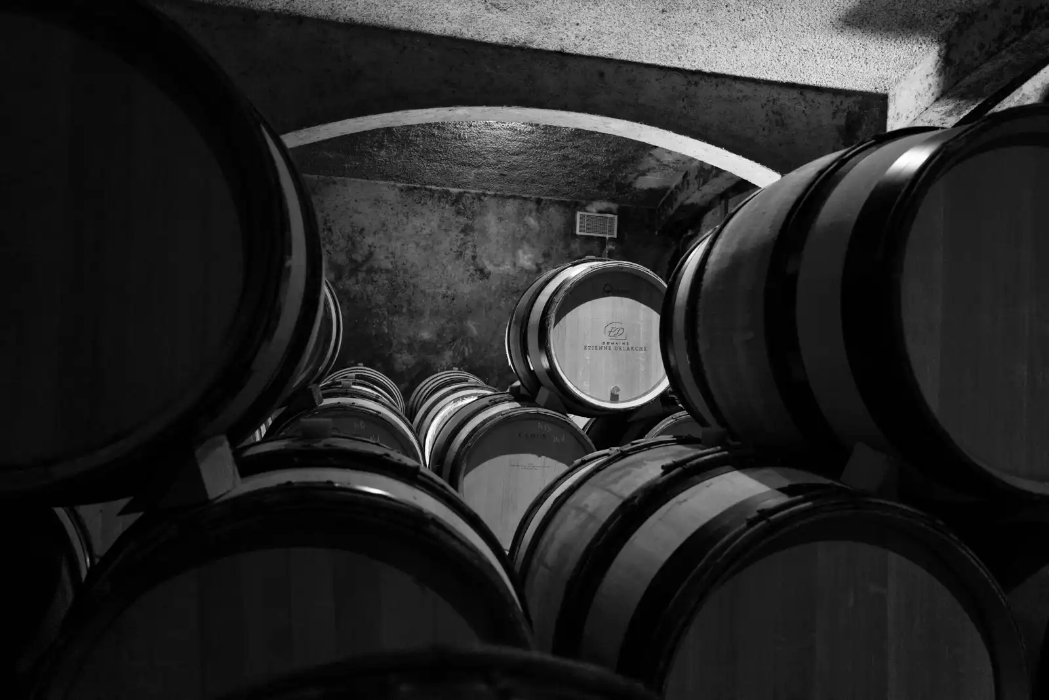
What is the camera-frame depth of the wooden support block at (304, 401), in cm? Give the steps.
Edge pixels: (280, 414), (321, 395)
Actual span across the line of sight: about 22.0 cm
Span in the image = sqrt((321 - 280)^2 + (414 - 395)^2) = 45 px
Focal length: about 650 px
Depth = focal length * actual span / span in the image = 650 * 22.0 / 45 = 317.8 cm
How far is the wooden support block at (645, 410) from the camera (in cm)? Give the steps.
Edge pixels: (628, 419), (663, 408)
Actual span across the line of sight: about 22.1 cm
Span in the image = sqrt((663 - 628)^2 + (419 - 408)^2) = 37 px
Depth = focal length * actual span / span in the image = 650 * 22.1 / 37 = 388.2 cm
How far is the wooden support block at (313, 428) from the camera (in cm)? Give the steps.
Edge pixels: (299, 428), (332, 428)
Actual span across the line of sight: about 6.1 cm
Span in the image = 332 - 299 = 33 px
Depth = focal length * actual span / span in the image = 650 * 6.1 / 33 = 120.2 cm
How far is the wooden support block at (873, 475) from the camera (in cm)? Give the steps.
Edge pixels: (842, 472), (898, 497)
Actual span across the line of sight: about 10.9 cm
Span in the image = sqrt((898 - 842)^2 + (497 - 472)^2) = 61 px
Depth = focal length * actual span / span in the image = 650 * 10.9 / 61 = 116.1 cm
